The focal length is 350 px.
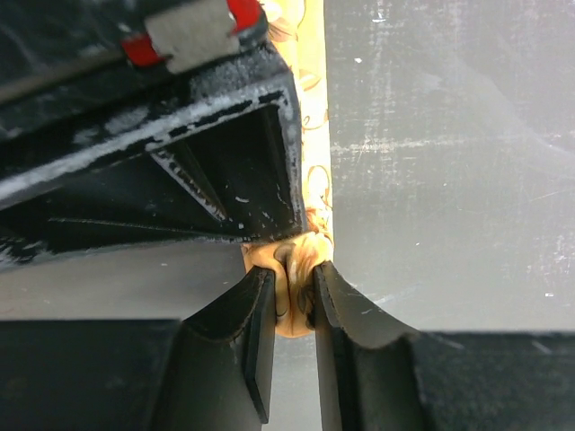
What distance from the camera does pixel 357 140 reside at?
0.146 m

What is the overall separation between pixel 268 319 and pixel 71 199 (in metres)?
0.052

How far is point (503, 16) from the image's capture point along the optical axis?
0.451ft

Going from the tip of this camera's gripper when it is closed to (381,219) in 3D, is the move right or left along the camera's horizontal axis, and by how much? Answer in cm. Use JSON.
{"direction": "right", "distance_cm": 3.8}

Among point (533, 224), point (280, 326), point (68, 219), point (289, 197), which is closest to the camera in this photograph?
point (68, 219)

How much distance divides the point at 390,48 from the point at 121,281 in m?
0.150

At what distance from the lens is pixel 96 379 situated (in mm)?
32

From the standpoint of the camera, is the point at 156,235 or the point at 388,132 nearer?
the point at 156,235

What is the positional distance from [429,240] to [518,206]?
0.140ft

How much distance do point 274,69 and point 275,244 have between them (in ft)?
0.270

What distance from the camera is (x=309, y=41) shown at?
131mm

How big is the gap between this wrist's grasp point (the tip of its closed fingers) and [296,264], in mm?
19

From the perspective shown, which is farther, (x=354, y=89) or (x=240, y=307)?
(x=354, y=89)

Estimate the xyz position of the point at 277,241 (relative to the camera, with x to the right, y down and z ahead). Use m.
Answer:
(-0.006, 0.010, 0.129)

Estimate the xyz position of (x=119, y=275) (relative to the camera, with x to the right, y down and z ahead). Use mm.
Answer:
(-76, 26, 154)

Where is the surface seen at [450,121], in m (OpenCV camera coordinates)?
(0.066, -0.040, 0.146)

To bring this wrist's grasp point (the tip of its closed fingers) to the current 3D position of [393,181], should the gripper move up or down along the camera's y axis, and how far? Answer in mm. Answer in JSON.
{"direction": "up", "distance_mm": 34}

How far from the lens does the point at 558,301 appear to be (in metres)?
0.169

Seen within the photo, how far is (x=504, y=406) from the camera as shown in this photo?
30mm

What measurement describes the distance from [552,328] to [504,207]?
0.232ft

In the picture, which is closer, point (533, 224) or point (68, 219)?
point (68, 219)

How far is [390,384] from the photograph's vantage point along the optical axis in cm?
3.6

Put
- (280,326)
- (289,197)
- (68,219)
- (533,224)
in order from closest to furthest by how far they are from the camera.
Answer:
(68,219)
(289,197)
(280,326)
(533,224)

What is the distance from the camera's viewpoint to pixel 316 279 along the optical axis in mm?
113

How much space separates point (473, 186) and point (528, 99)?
0.042 metres

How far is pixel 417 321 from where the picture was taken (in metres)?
0.168

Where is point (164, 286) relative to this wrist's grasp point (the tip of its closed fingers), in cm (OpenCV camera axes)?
(-5.8, 1.3, 0.7)
